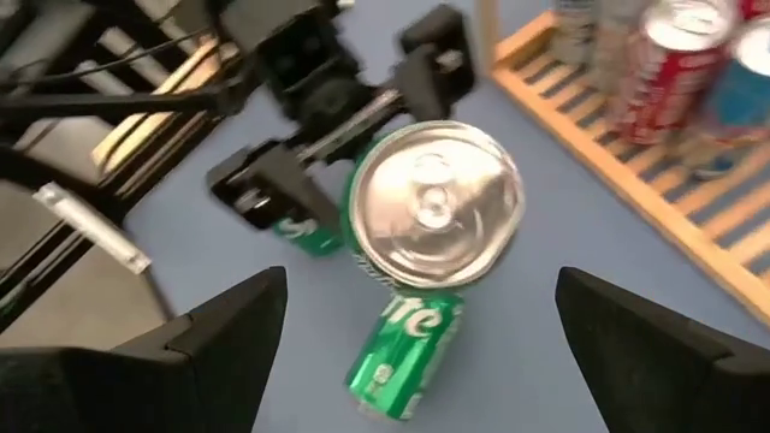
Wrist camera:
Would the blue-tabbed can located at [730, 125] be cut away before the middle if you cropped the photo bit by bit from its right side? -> yes
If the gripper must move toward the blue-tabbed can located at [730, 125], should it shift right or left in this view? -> right
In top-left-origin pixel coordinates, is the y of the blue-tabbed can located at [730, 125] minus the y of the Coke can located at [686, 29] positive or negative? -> positive
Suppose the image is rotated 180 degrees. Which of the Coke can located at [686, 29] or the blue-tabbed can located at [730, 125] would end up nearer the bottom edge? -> the Coke can
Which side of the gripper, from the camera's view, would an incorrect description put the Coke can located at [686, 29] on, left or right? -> left
